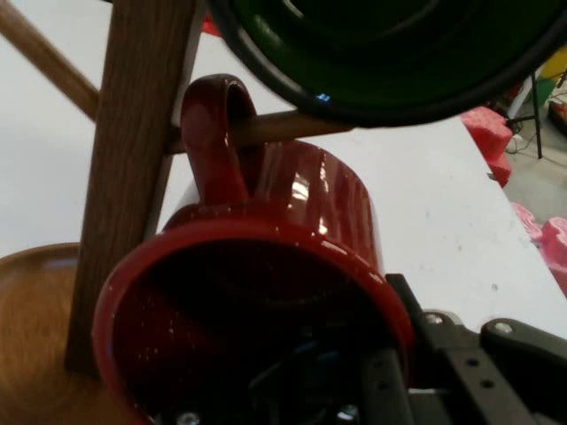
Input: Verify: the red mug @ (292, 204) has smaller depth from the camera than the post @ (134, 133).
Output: yes
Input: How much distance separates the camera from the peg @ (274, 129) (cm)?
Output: 17.2
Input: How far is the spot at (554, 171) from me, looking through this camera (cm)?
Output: 235.6
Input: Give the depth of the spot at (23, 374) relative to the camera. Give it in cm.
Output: 23.7
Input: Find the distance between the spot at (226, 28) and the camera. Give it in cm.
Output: 12.0
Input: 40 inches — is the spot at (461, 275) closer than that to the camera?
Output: yes
